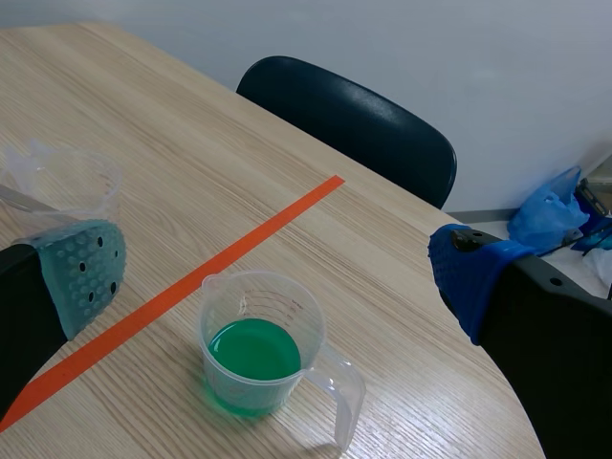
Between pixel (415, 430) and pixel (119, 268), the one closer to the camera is pixel (119, 268).
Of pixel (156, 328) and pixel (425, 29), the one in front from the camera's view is pixel (156, 328).
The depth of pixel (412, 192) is 0.62 meters.
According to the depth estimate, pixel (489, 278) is 0.09 meters from the camera.
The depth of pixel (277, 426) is 0.30 meters.
